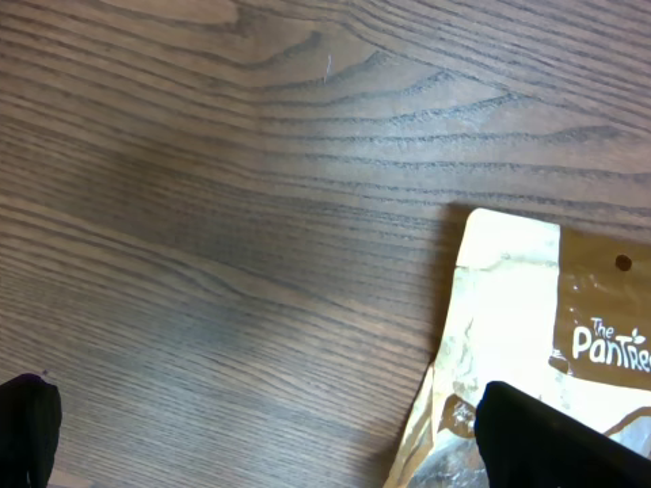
Input: Relative to the hand, does the packet seen at [570, 327] fall on the left or right? Tell me briefly.
Output: Confirmed: right.
